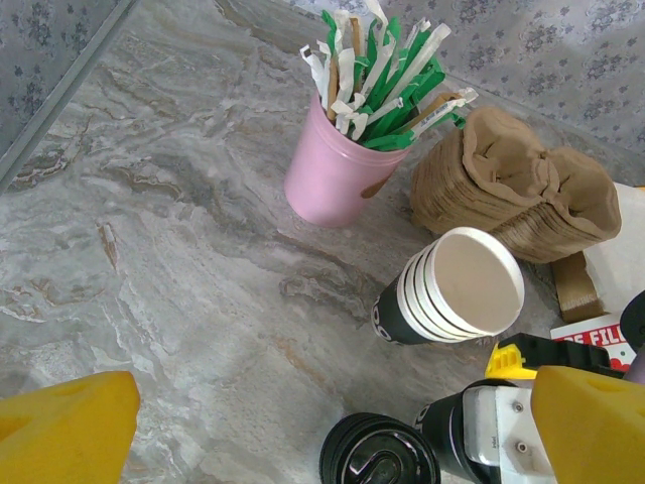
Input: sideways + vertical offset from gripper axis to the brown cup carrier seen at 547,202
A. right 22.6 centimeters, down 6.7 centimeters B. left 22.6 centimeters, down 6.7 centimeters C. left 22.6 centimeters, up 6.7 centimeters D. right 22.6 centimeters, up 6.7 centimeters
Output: A.
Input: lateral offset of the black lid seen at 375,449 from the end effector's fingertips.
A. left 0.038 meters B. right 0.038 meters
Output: B.
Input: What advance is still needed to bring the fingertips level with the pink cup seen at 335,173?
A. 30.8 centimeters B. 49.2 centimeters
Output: A.
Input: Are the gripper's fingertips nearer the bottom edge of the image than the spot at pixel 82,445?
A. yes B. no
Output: B.
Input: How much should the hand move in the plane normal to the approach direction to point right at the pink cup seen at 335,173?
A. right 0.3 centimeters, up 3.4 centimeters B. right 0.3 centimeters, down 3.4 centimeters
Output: B.
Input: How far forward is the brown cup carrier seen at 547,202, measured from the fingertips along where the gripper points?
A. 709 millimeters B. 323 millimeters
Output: B.
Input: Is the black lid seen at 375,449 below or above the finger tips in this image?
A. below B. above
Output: A.
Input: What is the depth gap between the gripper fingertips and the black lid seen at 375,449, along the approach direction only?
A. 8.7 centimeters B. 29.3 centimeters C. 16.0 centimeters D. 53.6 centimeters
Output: C.
